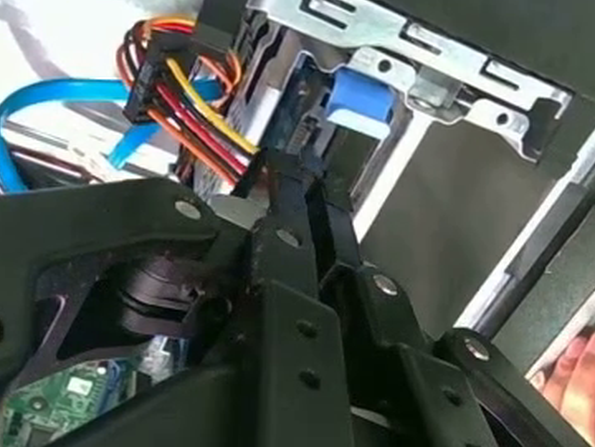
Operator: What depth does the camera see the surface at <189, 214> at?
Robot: around 0.112m
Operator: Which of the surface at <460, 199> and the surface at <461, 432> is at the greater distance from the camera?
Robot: the surface at <460, 199>
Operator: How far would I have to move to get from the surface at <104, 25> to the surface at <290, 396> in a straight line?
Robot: around 0.267m
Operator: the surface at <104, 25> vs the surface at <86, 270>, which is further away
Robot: the surface at <104, 25>
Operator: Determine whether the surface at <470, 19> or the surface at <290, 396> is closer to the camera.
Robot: the surface at <290, 396>
